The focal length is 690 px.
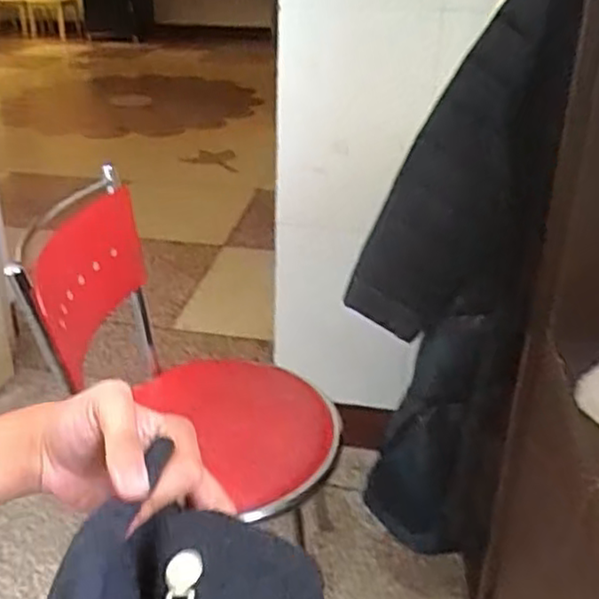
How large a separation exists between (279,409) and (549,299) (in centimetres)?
47.4

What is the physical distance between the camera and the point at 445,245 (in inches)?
36.88

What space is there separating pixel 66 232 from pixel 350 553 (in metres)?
0.814

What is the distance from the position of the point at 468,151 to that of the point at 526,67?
4.88 inches

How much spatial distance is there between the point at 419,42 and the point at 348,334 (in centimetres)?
61.1

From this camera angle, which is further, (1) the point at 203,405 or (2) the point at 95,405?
(1) the point at 203,405

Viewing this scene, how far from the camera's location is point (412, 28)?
1130mm

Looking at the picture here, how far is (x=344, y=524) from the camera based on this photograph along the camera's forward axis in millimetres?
1413

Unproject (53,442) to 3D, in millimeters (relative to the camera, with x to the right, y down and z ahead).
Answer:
(-142, 82, 396)

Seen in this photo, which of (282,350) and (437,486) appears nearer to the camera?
(437,486)

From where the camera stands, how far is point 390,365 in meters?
1.477

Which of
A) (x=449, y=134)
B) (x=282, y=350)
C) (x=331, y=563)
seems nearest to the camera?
(x=449, y=134)

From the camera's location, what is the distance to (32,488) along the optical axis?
0.409 m

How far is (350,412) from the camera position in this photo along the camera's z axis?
1.544m

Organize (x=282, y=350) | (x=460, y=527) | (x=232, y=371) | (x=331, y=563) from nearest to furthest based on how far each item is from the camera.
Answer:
1. (x=460, y=527)
2. (x=232, y=371)
3. (x=331, y=563)
4. (x=282, y=350)

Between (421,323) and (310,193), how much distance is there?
0.440 meters

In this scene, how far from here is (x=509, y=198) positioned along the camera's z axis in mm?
870

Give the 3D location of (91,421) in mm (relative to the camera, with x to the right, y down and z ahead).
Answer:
(-117, 69, 388)

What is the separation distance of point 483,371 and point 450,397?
0.070 metres

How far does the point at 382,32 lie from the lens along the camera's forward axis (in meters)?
1.125

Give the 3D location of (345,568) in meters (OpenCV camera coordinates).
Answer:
(0.084, 0.501, 1.348)

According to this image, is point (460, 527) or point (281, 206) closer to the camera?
point (460, 527)

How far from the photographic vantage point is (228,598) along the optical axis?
1.092ft
